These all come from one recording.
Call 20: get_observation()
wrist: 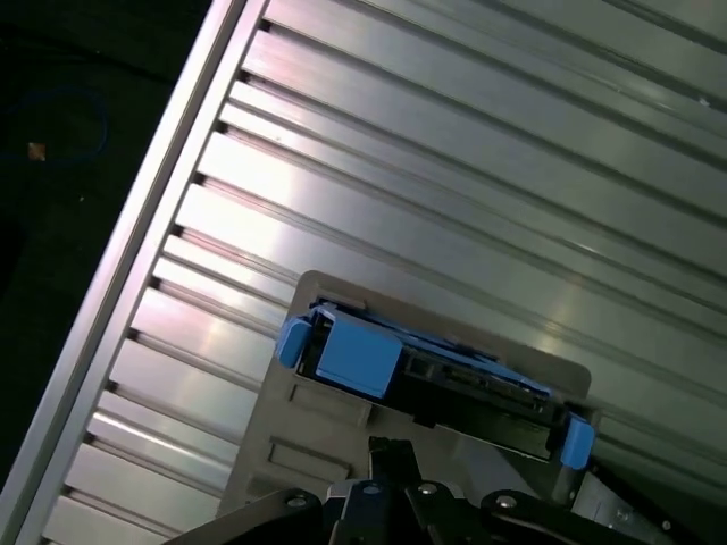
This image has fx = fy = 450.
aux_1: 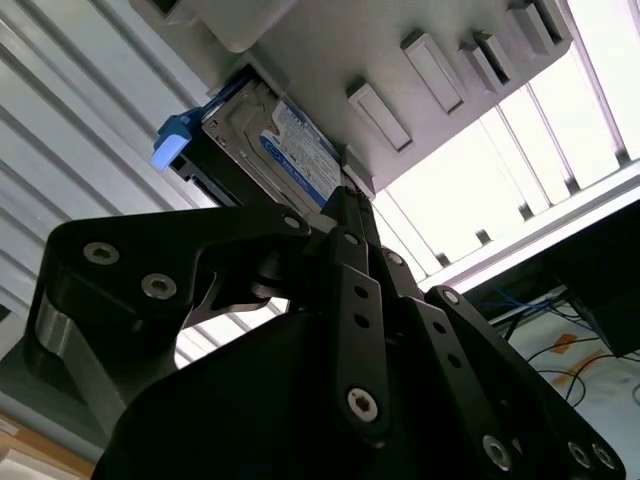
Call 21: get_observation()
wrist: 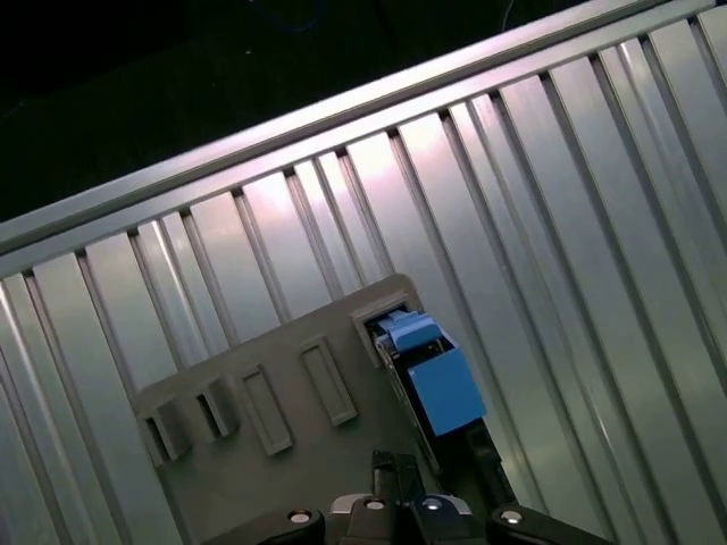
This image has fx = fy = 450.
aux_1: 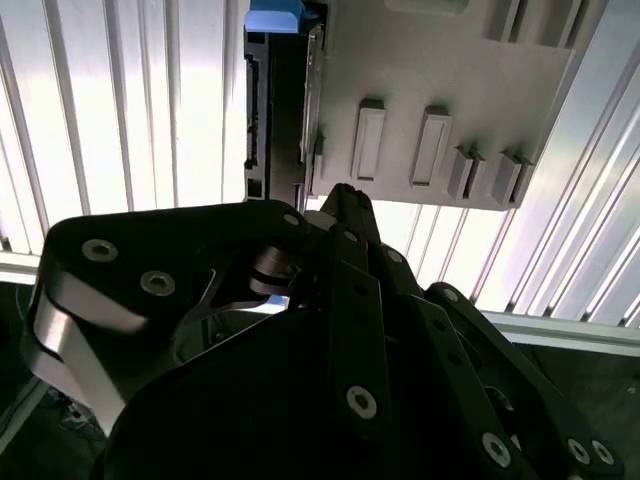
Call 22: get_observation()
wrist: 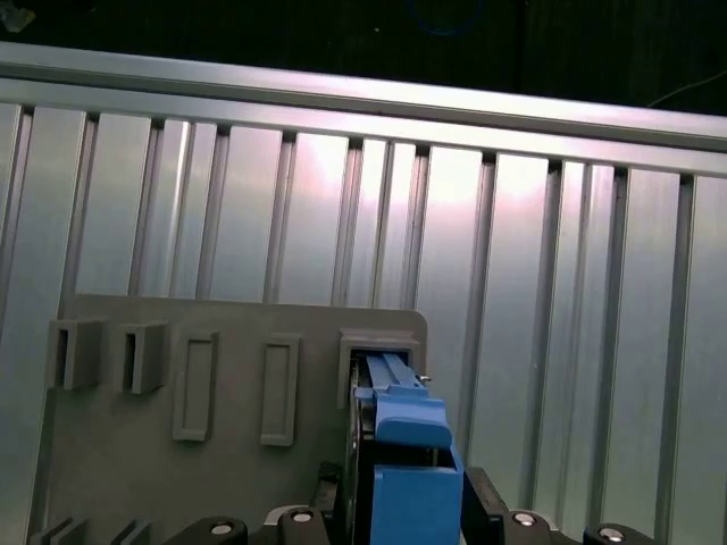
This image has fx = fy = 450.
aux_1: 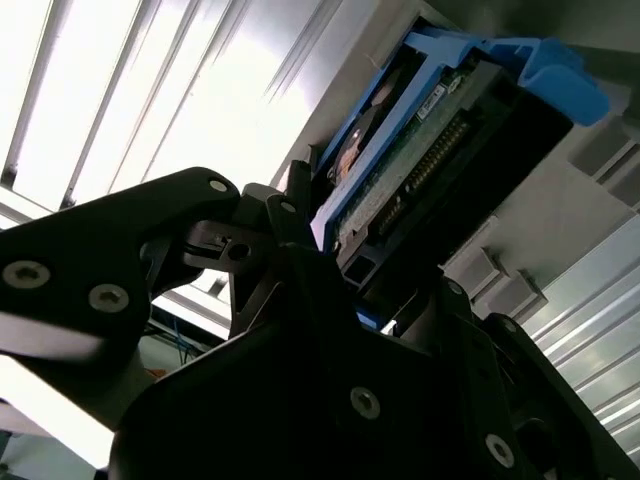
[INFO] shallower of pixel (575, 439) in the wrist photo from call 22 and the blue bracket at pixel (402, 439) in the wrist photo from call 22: the blue bracket at pixel (402, 439) in the wrist photo from call 22
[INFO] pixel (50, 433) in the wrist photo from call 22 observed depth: 10.0 in
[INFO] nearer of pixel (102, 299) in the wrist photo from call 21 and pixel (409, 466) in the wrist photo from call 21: pixel (409, 466) in the wrist photo from call 21
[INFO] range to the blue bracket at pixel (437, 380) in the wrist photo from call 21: 6.3 in
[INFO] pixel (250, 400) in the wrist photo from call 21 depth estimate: 11.7 in
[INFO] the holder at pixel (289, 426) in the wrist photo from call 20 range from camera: 12.1 in
